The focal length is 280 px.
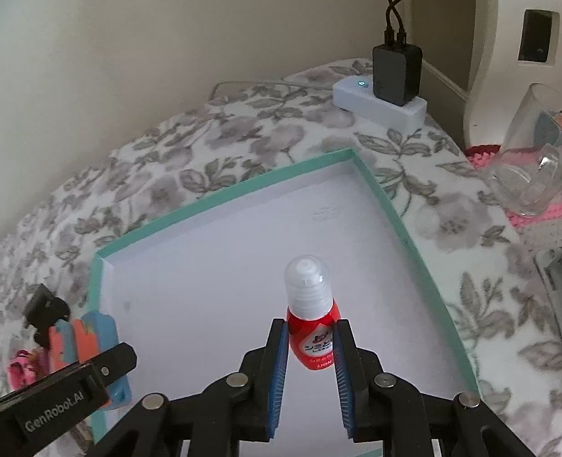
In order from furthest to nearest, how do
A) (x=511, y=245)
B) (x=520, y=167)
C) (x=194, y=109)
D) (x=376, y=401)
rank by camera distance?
(x=194, y=109) → (x=520, y=167) → (x=511, y=245) → (x=376, y=401)

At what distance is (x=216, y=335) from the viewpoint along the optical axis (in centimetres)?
20.0

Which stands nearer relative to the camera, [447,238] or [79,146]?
[447,238]

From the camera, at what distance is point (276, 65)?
1.399ft

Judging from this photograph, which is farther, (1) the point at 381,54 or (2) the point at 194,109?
(2) the point at 194,109

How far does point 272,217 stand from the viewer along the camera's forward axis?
248 millimetres

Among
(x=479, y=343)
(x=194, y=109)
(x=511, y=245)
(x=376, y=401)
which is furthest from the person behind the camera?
(x=194, y=109)

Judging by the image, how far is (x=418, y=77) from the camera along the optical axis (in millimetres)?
239

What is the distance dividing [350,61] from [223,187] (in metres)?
0.309

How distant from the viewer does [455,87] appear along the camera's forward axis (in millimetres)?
299

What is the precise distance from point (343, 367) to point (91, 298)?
0.255 metres

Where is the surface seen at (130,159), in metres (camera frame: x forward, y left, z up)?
(0.399, 0.247, 0.115)

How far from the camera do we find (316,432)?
0.144 metres

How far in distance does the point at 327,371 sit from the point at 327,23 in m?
0.495

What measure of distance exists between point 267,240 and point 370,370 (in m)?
0.166

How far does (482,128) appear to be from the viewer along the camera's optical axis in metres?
0.236

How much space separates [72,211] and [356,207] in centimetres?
45.1

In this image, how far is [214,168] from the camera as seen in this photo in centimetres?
31.2

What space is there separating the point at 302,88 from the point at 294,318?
0.363 m

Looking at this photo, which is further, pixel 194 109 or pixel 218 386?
pixel 194 109

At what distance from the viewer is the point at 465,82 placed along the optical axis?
0.277m

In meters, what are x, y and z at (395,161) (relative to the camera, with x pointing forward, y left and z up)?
(0.255, -0.111, 0.069)

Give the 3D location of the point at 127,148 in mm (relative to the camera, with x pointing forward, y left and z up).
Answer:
(429, 275, 146)
